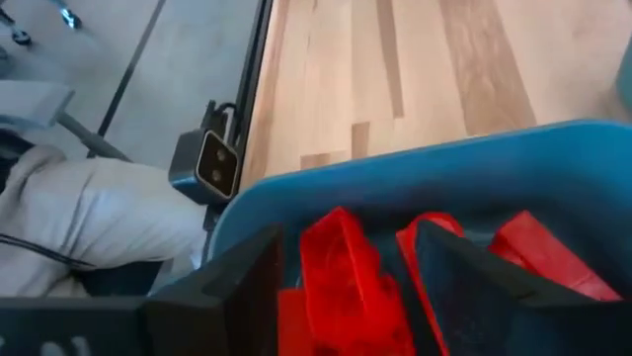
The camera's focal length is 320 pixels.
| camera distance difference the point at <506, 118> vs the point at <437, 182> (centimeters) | 6.5 |
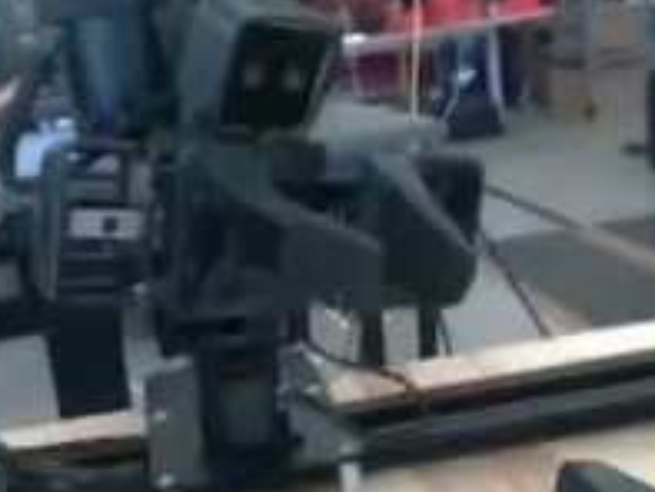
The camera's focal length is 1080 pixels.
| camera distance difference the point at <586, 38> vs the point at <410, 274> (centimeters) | 458.7 |
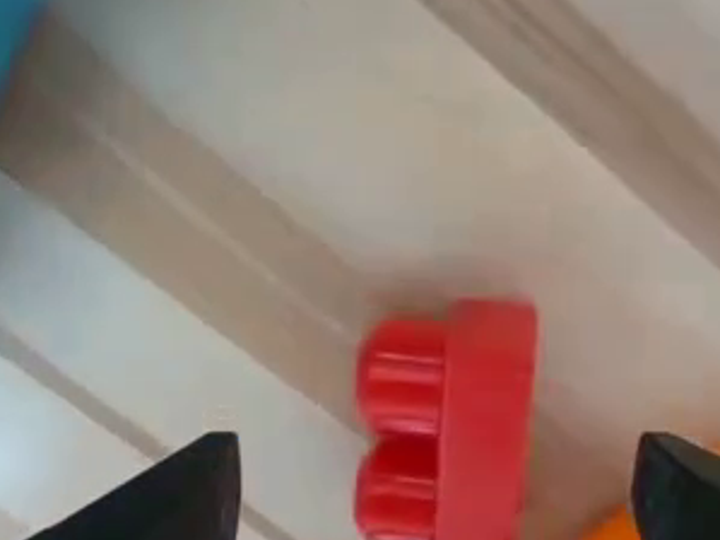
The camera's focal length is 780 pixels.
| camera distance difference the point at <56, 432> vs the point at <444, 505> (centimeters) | 4.2 |
